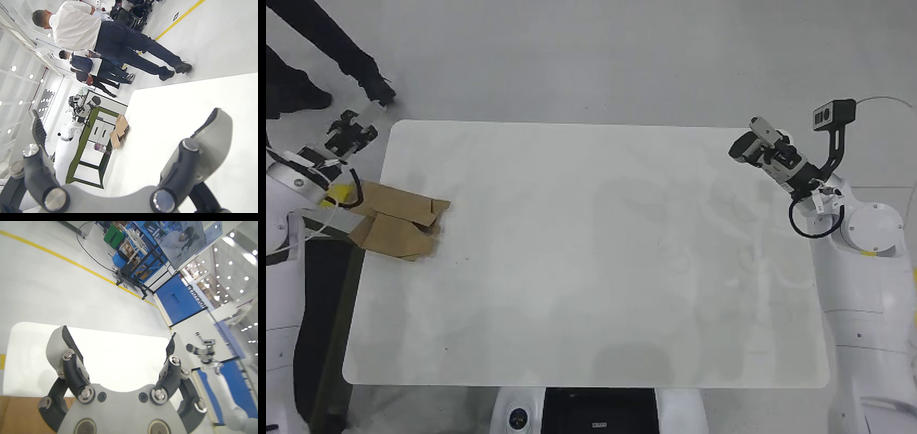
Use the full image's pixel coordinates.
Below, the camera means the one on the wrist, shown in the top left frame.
- Which is the more distant of point 109,3 and the bench @ 243,129?
A: the bench @ 243,129
B: point 109,3
- B
- Work out how far point 227,55 is from the camera's viewpoint.
A: 26.5 cm
B: 12.8 cm
C: 113.5 cm
D: 54.8 cm
- C
- Work out how far the bench @ 243,129 is from point 131,123.
A: 20.9 cm
B: 33.2 cm
C: 52.6 cm
- C
- What's the distance to point 203,151 from the camera position?
A: 8.3 cm
B: 14.1 cm
- A
